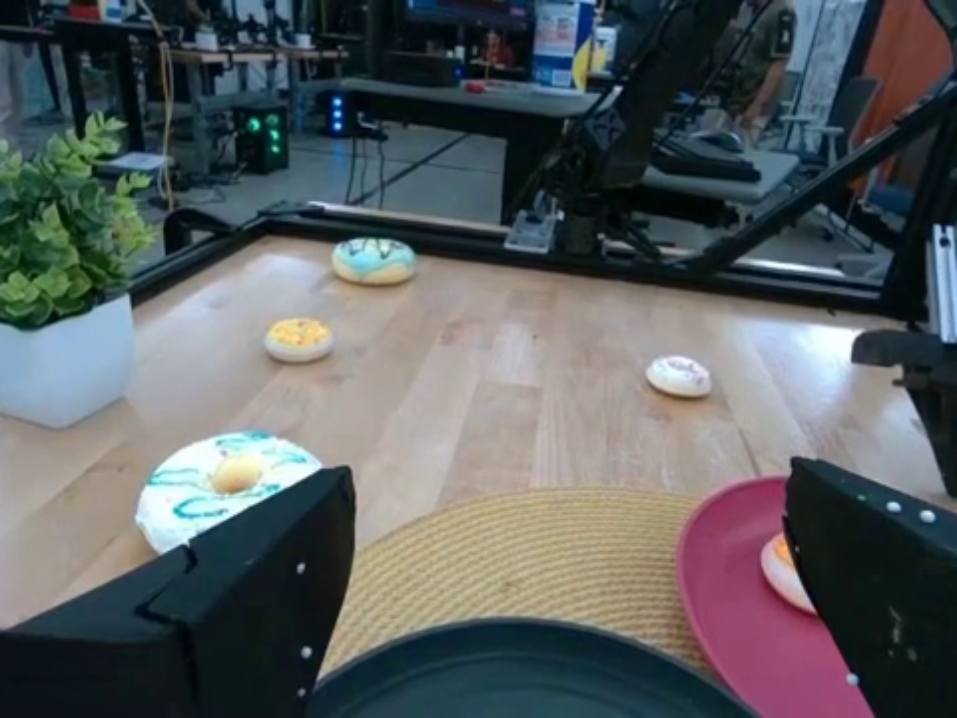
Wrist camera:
Given the gripper's current pointing direction, how far ahead of the fingertips is the pink plate at (768, 647) (cm)?
Answer:
13 centimeters
sideways + vertical offset from gripper axis to the pink plate at (768, 647)
(Unit: cm)
Answer:
Right: 10 centimeters / down: 16 centimeters
